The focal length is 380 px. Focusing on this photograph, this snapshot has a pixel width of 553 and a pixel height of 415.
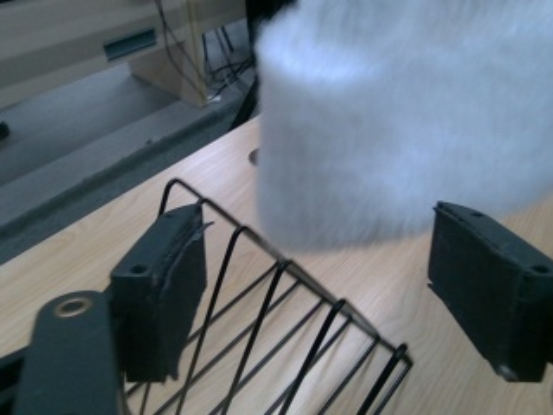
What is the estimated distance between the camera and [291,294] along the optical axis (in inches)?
14.60

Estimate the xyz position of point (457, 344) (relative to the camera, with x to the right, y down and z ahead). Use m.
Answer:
(0.162, 0.124, 0.334)

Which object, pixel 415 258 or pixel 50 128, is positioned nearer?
pixel 415 258

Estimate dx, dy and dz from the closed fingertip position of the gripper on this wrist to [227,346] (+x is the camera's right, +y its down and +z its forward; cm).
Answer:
(-5.4, 11.6, 21.9)

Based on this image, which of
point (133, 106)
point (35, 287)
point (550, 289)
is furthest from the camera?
point (133, 106)

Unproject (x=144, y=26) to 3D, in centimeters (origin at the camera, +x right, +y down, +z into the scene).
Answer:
(-49.4, -67.4, 139.5)

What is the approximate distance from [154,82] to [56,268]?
1.73 metres

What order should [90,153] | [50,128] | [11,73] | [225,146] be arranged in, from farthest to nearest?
[50,128] → [90,153] → [11,73] → [225,146]

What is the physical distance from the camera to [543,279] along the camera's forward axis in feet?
0.22

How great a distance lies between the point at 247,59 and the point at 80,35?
3.518 feet

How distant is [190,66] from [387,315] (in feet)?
5.20

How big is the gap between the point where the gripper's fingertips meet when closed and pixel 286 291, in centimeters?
26.8

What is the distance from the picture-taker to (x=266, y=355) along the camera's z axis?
0.33 m

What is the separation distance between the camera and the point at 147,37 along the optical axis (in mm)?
1422

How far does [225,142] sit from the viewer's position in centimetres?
55.4

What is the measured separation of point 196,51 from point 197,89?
0.17 meters

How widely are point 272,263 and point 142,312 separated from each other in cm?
32.8

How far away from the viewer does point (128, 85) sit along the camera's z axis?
1.91m

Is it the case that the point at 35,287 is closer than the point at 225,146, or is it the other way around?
the point at 35,287

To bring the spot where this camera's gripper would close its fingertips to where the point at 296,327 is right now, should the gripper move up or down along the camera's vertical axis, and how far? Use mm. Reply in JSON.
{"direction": "down", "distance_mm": 103}

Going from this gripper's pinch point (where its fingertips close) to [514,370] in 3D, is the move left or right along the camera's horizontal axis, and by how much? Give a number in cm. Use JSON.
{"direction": "right", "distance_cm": 3.8}

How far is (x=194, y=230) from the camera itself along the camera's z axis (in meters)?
0.10

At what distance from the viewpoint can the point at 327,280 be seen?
384 mm

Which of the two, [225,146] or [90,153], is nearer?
[225,146]

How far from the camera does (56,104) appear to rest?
1.78m

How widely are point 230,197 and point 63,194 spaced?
1.12 metres

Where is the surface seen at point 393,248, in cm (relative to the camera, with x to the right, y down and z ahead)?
(12.9, 4.5, 41.4)
